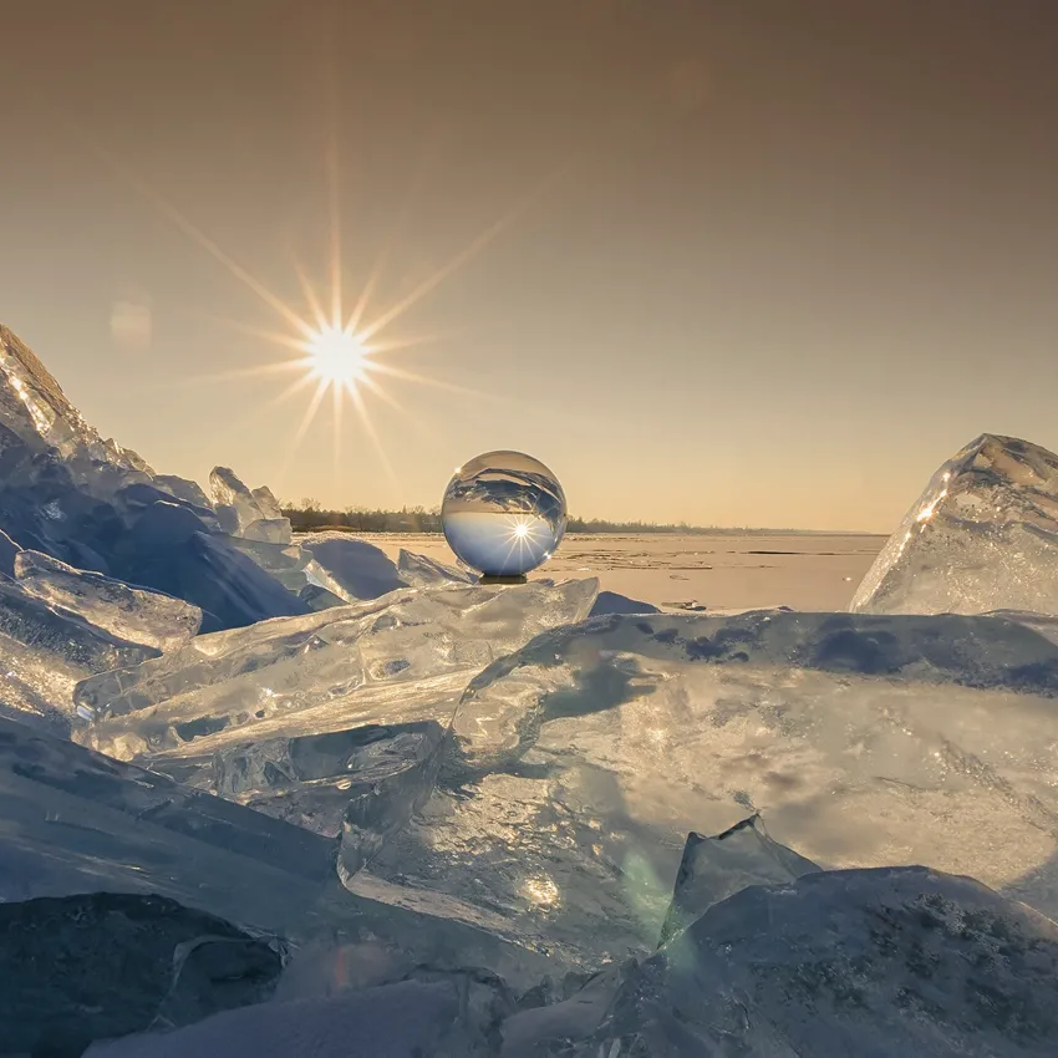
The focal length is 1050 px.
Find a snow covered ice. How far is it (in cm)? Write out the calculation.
Pixel: (315, 695)
Edges: (87, 744), (584, 615)
Span in the image = sqrt((584 - 87)**2 + (744 - 615)**2) = 513 px
True span ~ 36.9 cm
Distance from the camera = focal length * true span / span in the image = 1050 * 36.9 / 513 = 75.5 cm
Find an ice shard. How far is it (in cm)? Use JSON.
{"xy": [70, 812], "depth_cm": 52.8}
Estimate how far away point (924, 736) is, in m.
0.526
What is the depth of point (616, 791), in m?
0.549
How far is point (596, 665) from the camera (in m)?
0.564
